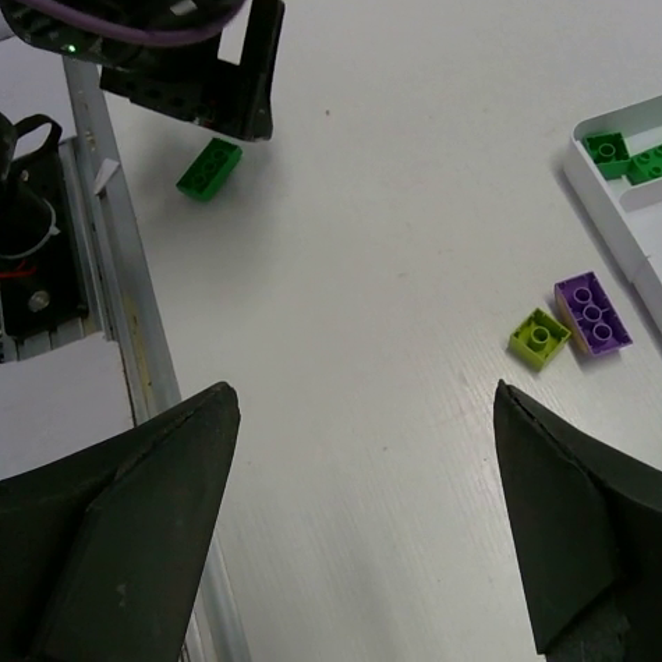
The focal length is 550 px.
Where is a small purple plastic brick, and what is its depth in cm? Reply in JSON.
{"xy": [587, 310], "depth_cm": 41.0}
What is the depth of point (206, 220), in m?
0.50
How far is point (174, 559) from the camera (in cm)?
10.6
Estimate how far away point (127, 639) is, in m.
0.09
